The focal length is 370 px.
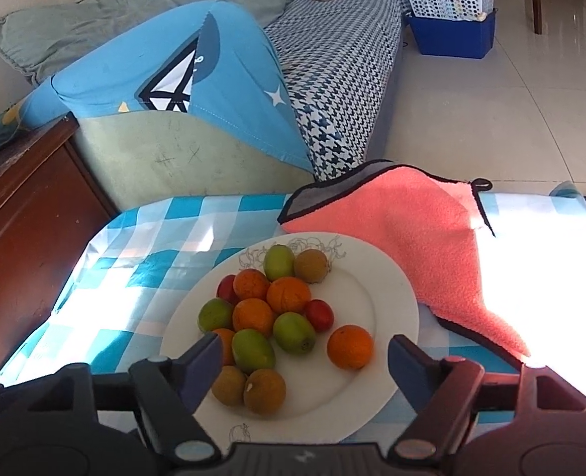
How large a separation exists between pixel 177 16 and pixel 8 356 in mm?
443

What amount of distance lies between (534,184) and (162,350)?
886 mm

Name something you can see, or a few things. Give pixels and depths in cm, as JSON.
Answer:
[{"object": "white plate", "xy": [385, 287], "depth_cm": 27.4}, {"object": "pink towel", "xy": [415, 236], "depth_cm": 28.4}]

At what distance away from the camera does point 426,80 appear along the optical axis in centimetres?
134.3

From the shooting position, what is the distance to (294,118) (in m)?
0.412

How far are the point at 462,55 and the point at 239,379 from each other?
171.9 cm

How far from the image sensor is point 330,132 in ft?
1.623

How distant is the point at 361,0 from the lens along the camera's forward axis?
1.120 m

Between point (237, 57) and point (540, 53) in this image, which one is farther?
point (540, 53)

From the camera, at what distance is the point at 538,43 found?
142.0cm

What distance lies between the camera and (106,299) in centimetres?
39.6

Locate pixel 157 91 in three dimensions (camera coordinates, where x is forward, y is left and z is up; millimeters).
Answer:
(383, 155, 167)

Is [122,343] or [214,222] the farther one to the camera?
[214,222]

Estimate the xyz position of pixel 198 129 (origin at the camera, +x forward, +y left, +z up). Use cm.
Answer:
(41.2, 11.0, 12.6)

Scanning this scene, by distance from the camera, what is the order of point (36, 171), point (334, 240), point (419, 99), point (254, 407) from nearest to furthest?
point (254, 407) < point (334, 240) < point (36, 171) < point (419, 99)

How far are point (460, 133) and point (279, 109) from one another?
2.735ft

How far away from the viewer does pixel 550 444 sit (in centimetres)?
4.8

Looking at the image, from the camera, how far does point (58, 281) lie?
0.439m
